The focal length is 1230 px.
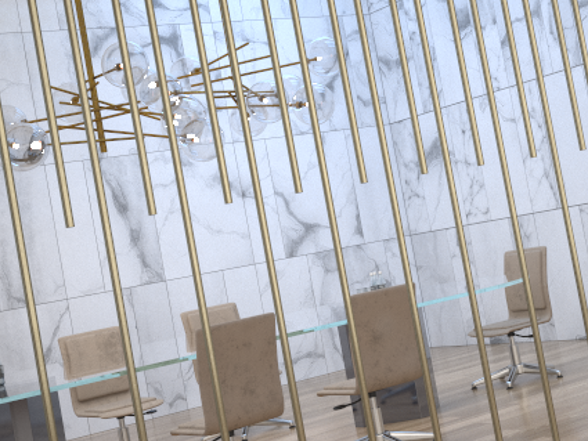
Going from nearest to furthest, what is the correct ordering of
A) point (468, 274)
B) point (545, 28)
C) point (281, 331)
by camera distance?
point (281, 331) → point (468, 274) → point (545, 28)

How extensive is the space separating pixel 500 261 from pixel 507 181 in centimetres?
836

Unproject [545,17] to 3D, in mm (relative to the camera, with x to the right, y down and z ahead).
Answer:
(2346, -1894, 11268)

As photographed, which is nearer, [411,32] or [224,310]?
[224,310]

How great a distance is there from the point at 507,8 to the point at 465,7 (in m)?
8.21

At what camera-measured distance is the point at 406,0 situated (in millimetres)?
12969

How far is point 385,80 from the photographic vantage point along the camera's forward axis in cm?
1348

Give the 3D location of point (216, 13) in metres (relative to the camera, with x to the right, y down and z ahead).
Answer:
(-0.79, -2.12, 12.54)

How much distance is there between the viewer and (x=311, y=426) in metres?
9.18

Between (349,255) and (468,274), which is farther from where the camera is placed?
(349,255)

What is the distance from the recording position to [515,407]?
8.26 meters

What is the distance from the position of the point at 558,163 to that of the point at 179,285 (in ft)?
26.5

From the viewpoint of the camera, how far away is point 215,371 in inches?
135

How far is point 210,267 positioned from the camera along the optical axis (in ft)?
39.9

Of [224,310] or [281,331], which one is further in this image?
[224,310]

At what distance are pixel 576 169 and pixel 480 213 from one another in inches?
57.6

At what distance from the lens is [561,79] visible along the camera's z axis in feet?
36.8

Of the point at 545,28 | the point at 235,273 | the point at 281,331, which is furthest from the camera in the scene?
the point at 235,273

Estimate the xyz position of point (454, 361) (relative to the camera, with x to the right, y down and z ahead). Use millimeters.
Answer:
(1529, 1341, 11660)

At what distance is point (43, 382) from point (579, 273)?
75.6 inches

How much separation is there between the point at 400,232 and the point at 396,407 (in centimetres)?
496

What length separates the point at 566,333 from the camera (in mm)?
11640

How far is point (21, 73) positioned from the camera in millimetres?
11393
